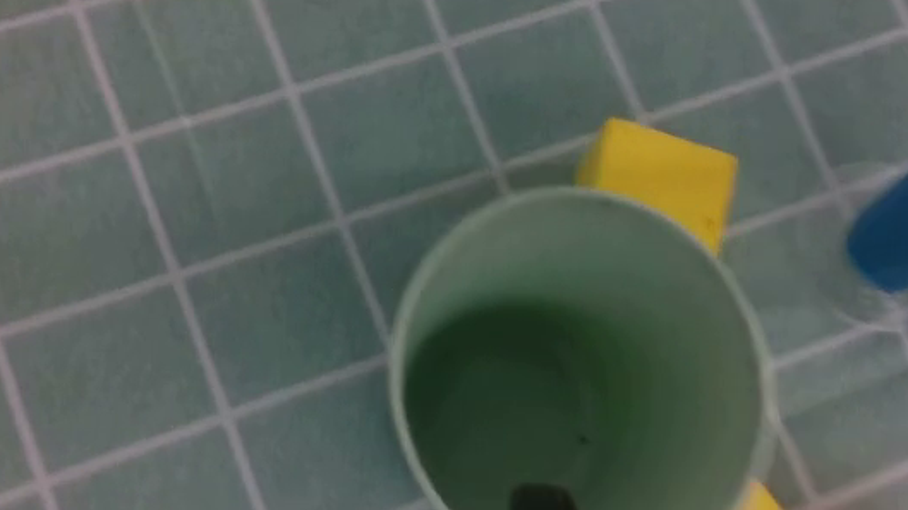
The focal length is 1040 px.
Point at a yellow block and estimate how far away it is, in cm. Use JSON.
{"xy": [678, 177], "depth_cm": 28.7}
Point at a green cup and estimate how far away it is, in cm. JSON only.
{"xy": [579, 351], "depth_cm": 29.7}
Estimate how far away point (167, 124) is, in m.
0.31
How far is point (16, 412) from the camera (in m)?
0.28
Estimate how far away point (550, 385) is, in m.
0.30
